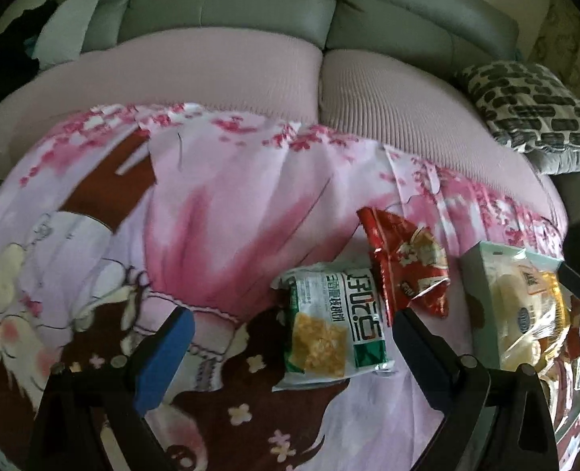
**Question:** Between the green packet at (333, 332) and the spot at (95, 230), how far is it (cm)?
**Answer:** ~17.1 cm.

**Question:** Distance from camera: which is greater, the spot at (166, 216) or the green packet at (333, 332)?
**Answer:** The spot at (166, 216).

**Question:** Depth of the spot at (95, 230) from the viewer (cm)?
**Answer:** ~13.6 cm.

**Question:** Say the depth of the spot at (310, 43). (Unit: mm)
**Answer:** ~593 mm.

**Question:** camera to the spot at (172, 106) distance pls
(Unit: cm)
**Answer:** ~23.8 cm.

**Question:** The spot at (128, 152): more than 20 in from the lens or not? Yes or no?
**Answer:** No.

